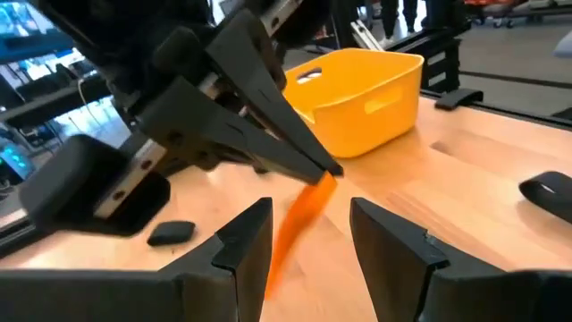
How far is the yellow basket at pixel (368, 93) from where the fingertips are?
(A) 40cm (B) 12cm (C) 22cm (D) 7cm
C
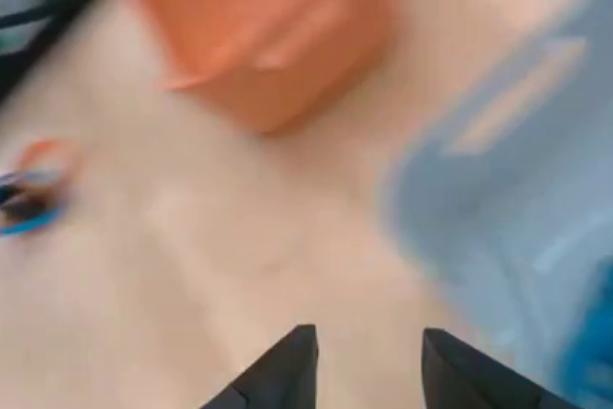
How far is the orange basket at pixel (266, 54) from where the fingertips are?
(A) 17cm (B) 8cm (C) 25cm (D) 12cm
A
